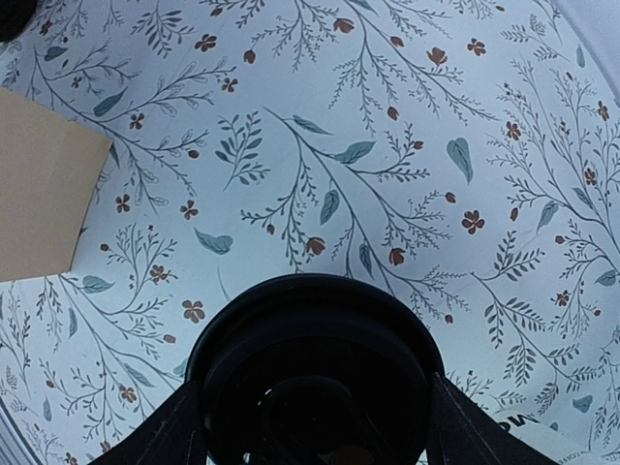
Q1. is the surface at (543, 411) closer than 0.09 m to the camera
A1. No

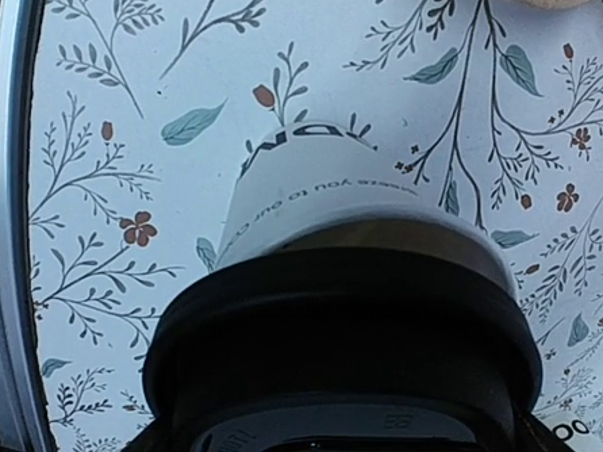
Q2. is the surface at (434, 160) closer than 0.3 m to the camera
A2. Yes

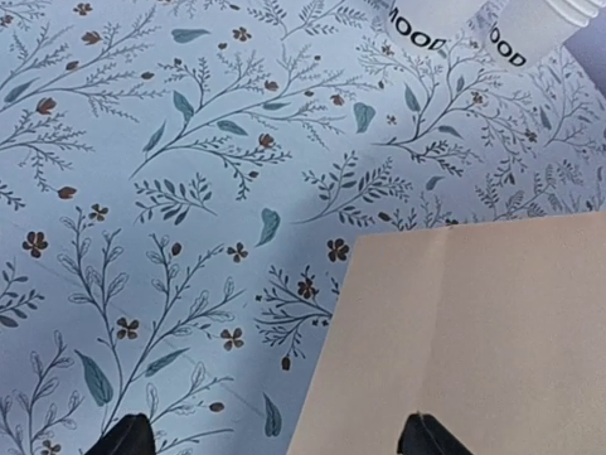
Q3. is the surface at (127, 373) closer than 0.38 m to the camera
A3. Yes

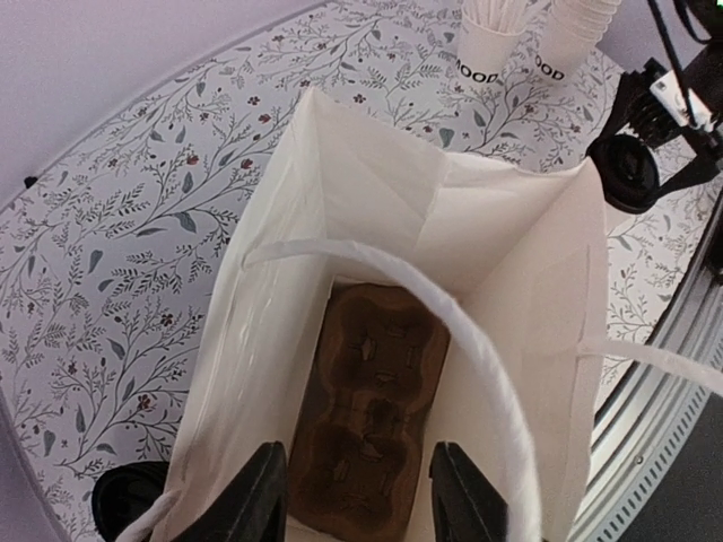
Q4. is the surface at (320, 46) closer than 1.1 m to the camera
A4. Yes

